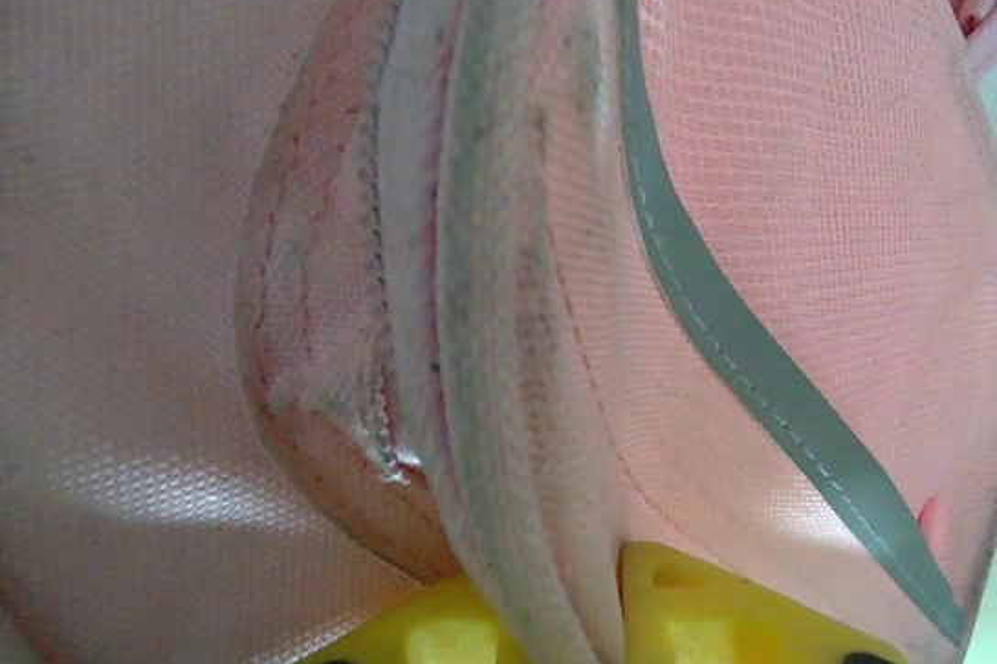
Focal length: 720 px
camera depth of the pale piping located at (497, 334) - 7.0 cm
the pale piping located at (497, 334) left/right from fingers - Left by 1.0 cm
